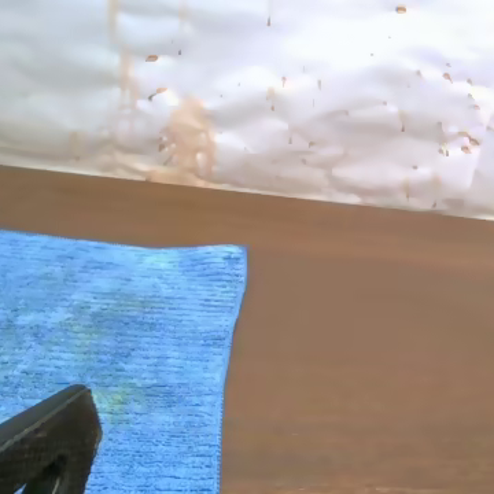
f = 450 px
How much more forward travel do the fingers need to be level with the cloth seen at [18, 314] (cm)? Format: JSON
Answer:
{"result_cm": 20.4}
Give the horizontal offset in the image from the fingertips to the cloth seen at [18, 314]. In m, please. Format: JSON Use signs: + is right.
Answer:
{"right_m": -0.239}
